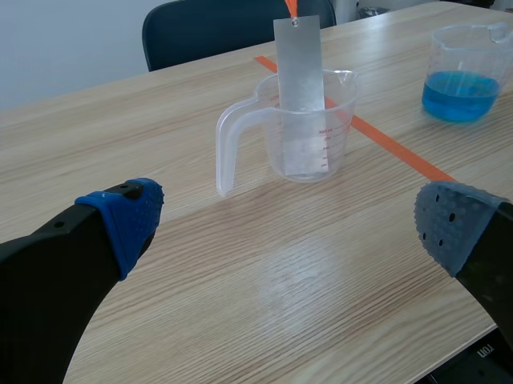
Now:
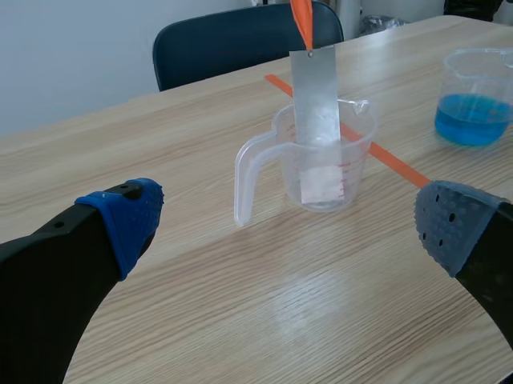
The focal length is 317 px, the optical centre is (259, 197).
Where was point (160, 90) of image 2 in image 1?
[150, 70]
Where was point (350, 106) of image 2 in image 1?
[335, 77]
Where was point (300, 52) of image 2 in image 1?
[284, 20]
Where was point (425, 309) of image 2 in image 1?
[403, 273]
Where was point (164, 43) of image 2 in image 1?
[154, 26]
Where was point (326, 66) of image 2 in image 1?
[311, 35]
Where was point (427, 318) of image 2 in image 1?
[405, 281]
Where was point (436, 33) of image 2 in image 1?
[429, 17]
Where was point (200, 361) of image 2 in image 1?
[176, 322]
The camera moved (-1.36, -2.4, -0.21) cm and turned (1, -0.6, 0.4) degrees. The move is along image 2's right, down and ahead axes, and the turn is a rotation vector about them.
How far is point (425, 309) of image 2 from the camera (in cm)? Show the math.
In image 1: (403, 273)
Lens distortion: small
With the camera's turn undone = (403, 273) rotated by (-1, 0.6, -0.4) degrees = (408, 278)
Parallax in y = 278 - 309 = -31 px
Pixels from centre = 278 - 197 = 81 px
Depth = (focal length × move down - pixels from centre × move ahead) / parallax = (317 × (-2.4) - 81 × (-0.21)) / (-31) = (-760.8 - (-17.01)) / (-31) = -743.79 / (-31) = 24.0 cm
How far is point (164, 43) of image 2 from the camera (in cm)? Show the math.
In image 1: (154, 26)
Lens distortion: small
With the camera's turn undone = (154, 26) rotated by (-1, 0.6, -0.4) degrees = (157, 34)
Parallax in y = 34 - 43 = -9 px, too small to triangulate
Depth ≈ 66.0 cm
